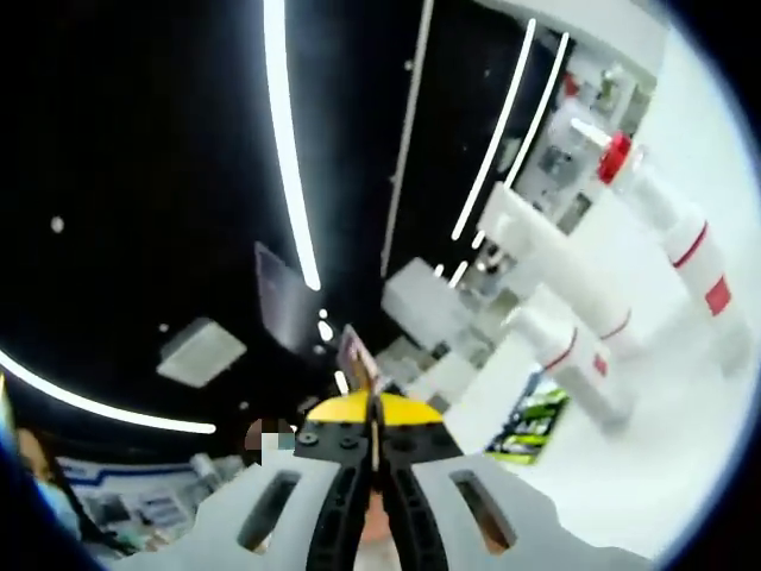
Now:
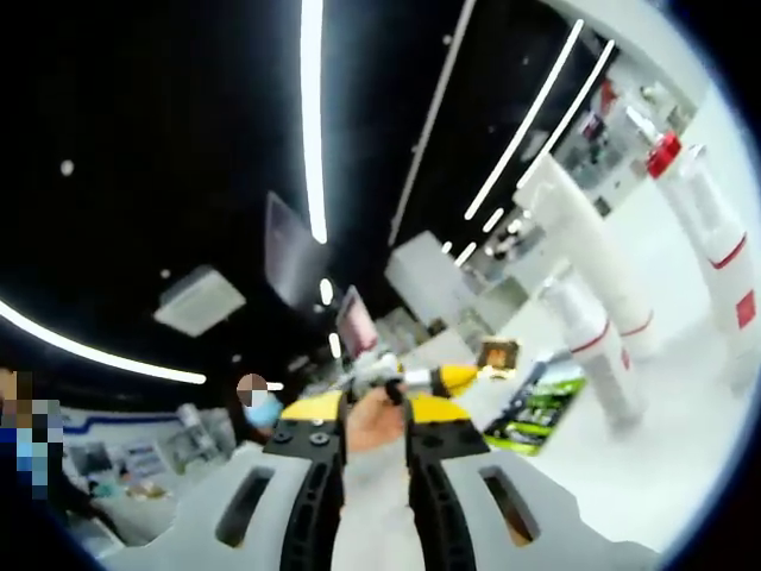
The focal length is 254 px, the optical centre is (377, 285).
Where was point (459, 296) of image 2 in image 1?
[458, 316]
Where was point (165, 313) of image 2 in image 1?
[168, 367]
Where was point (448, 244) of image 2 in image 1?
[440, 267]
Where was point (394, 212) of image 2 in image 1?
[382, 244]
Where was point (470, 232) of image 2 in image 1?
[459, 251]
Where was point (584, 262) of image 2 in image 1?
[553, 278]
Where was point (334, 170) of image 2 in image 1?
[318, 210]
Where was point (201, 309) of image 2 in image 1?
[203, 361]
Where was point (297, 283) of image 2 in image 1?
[295, 328]
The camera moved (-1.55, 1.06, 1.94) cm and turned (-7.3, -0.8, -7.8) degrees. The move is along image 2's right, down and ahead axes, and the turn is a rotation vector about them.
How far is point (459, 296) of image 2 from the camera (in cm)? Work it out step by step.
Same point in image 1: (458, 316)
Lens distortion: small
With the camera's turn undone = (458, 316) rotated by (7.3, 0.8, 7.8) degrees = (458, 295)
Disparity in x = 458 - 459 = -1 px, too small to triangulate
Depth ≈ 437.4 cm
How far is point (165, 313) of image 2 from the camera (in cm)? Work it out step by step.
Same point in image 1: (168, 367)
Lens distortion: too large to triangulate
Depth ≈ 205.4 cm
